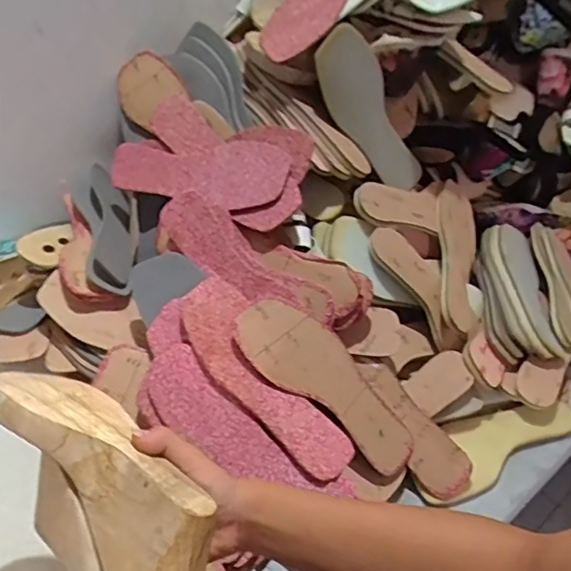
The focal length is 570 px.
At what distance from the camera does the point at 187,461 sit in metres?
0.41

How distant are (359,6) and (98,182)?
436 mm

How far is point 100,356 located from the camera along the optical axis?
650 mm

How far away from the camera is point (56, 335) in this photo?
0.67 meters

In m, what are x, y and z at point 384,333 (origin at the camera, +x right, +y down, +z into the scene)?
(0.115, 0.056, 0.659)

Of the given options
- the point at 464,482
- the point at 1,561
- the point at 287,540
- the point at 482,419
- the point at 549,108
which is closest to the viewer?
the point at 287,540

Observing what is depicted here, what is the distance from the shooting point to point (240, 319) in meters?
0.59

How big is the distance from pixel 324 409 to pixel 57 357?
319mm

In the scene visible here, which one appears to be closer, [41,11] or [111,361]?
[111,361]

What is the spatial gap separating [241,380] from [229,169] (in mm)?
257

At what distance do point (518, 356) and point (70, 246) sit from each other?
59.2 cm

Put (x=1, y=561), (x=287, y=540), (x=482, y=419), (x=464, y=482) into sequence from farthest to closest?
(x=482, y=419)
(x=464, y=482)
(x=1, y=561)
(x=287, y=540)

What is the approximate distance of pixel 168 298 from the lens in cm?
63.3

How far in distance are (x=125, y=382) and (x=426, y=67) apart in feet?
1.82

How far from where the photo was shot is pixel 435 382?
2.227ft

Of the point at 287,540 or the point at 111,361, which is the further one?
the point at 111,361

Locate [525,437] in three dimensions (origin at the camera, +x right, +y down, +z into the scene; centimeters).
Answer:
(29.4, 18.6, 69.7)

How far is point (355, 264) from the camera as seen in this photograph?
71.2 centimetres

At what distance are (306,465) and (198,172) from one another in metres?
0.37

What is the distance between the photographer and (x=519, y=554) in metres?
0.37

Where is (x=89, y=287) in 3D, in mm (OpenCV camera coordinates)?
(-229, 2, 663)

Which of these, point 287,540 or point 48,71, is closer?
point 287,540

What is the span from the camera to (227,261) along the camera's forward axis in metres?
0.65
